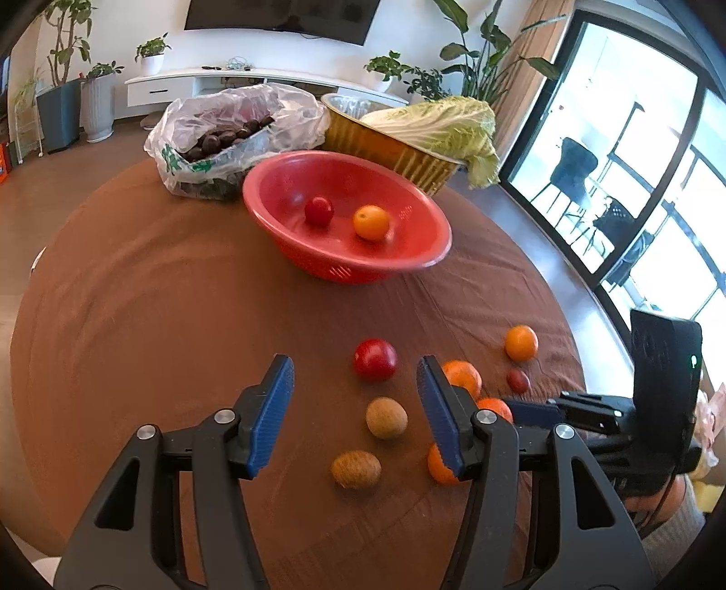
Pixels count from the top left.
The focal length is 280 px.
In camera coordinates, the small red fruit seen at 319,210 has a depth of 27.7 centimetres.
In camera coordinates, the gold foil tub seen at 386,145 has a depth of 30.5 centimetres.
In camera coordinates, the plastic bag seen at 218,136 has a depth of 31.5 centimetres.
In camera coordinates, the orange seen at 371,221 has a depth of 27.2 centimetres.
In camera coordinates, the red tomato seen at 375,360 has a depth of 17.9 centimetres.
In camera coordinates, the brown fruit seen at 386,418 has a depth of 15.5 centimetres.
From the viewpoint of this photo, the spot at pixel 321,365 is 19.0 centimetres away.
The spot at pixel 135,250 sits 20.0 centimetres from the camera.
